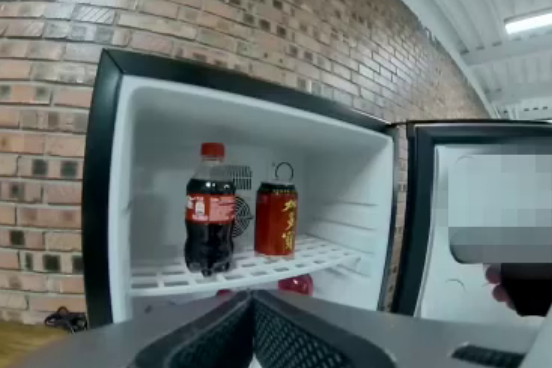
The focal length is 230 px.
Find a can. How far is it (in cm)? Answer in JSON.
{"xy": [277, 218], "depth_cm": 32.6}
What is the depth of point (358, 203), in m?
0.370
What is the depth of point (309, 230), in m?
0.475
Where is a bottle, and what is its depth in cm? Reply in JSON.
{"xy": [209, 212], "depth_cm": 25.3}
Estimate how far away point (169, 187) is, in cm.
38.1
